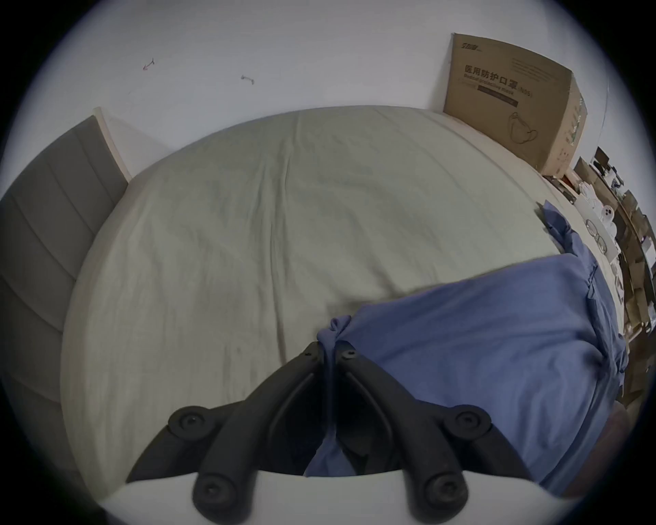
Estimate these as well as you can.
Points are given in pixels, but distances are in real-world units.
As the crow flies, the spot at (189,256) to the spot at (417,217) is 26 centimeters.
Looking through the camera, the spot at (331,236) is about 19 centimeters away.
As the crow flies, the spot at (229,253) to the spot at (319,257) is 9 centimeters.
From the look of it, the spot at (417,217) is 20 centimeters from the camera.
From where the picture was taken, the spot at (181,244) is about 20 centimeters away.
